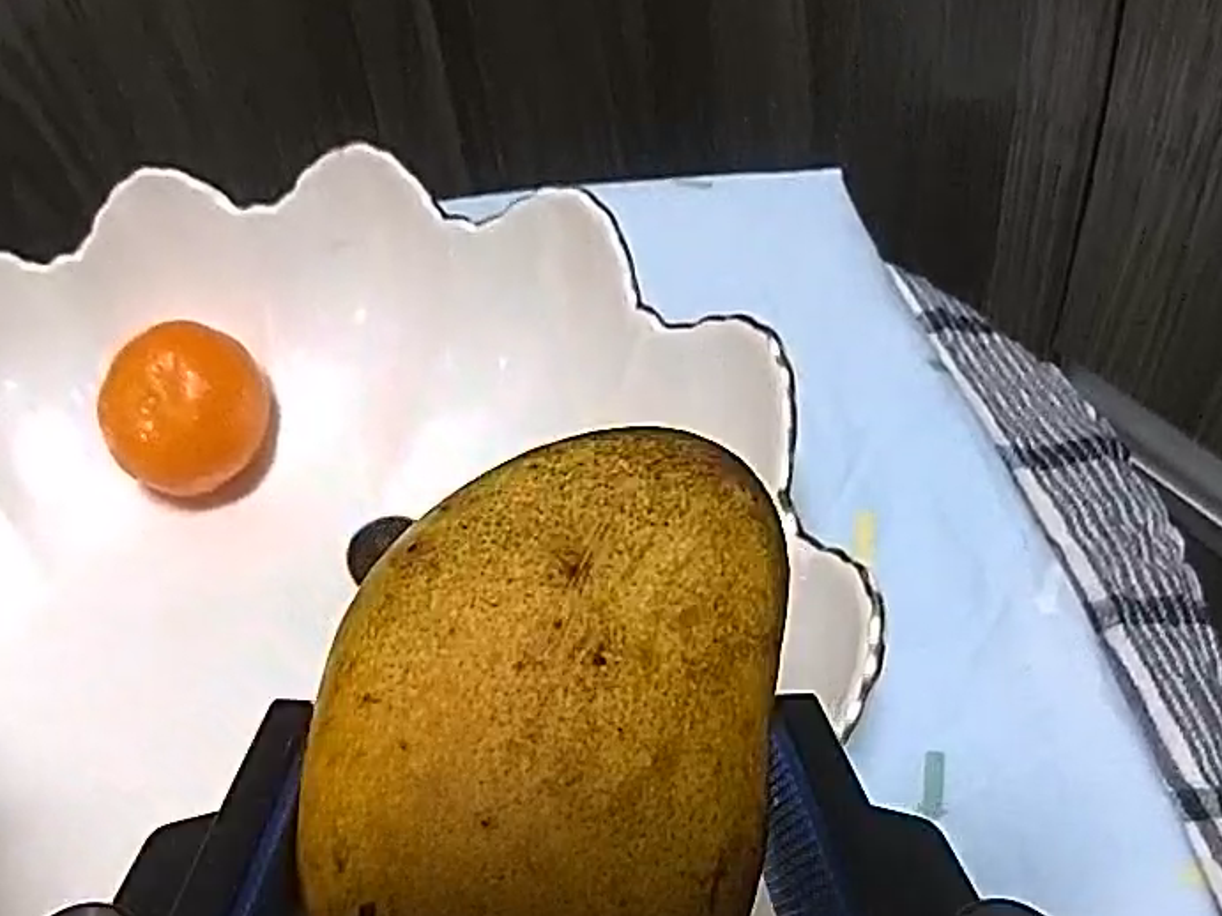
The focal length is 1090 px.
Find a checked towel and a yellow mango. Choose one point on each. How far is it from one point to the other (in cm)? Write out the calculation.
Checked towel: pixel (1109, 529), depth ≈ 24.8 cm
Yellow mango: pixel (547, 750), depth ≈ 9.4 cm
Offset in the image plane ≈ 14.3 cm
Depth offset = 24.8 - 9.4 = 15.4 cm
Straight-line distance = √(offset in the image plane² + depth offset²) = √(14.3² + 15.4²) = 21.0 cm
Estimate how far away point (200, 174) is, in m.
0.545
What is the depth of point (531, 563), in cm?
10.8
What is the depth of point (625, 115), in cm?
48.5
